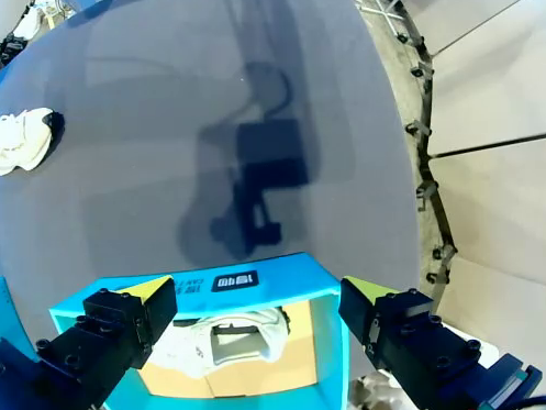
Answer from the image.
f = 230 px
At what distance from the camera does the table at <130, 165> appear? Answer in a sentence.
Relative to the camera, the table at <130, 165> sits at a depth of 31.5 cm.

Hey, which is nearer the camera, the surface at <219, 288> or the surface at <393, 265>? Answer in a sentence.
Looking at the surface at <219, 288> and the surface at <393, 265>, the camera sits closer to the surface at <219, 288>.

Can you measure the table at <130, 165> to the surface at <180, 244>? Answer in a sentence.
The real-world distance between the table at <130, 165> and the surface at <180, 244> is approximately 15.1 cm.

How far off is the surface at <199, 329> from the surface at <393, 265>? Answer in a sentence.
In the real scene, the surface at <393, 265> and the surface at <199, 329> are separated by 34.3 cm, point to point.

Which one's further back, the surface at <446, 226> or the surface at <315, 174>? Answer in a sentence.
In terms of distance to the camera, between the surface at <446, 226> and the surface at <315, 174> the larger belongs to the surface at <446, 226>.

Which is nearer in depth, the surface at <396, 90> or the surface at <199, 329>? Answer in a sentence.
Comparing the surface at <396, 90> with the surface at <199, 329>, the nearer to the camera is the surface at <199, 329>.

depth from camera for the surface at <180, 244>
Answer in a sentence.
Seen from the camera, the surface at <180, 244> lies at a depth of 33.1 cm.

